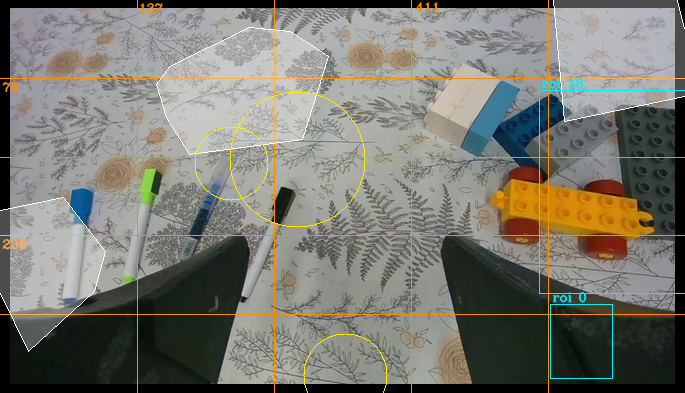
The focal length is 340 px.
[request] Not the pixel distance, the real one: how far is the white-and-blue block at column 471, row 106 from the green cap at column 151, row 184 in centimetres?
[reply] The 3D distance between the white-and-blue block at column 471, row 106 and the green cap at column 151, row 184 comes to 30 cm.
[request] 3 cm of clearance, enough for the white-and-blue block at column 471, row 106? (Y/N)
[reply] N
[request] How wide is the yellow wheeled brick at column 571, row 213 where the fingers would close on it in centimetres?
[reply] The real-world width of the yellow wheeled brick at column 571, row 213 is close to 4 cm.
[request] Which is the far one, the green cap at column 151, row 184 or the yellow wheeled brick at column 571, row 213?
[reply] From the camera's viewpoint, the farther of the green cap at column 151, row 184 and the yellow wheeled brick at column 571, row 213 is the green cap.
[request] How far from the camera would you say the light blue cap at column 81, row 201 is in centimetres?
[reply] Along the camera's viewing axis, the light blue cap at column 81, row 201 is 32 cm out.
